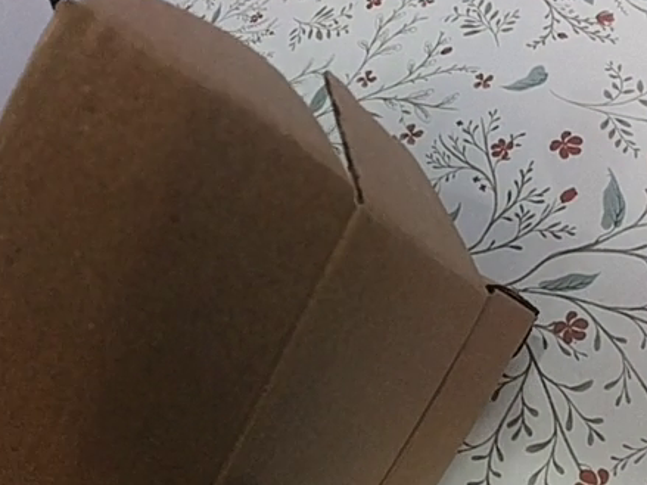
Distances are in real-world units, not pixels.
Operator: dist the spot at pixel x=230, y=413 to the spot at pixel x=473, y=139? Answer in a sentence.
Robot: The distance is about 23.1 cm.
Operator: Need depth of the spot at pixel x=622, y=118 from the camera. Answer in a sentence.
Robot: It's about 22.5 cm away.
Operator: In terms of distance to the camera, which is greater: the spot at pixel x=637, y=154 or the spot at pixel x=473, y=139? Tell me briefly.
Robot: The spot at pixel x=473, y=139.
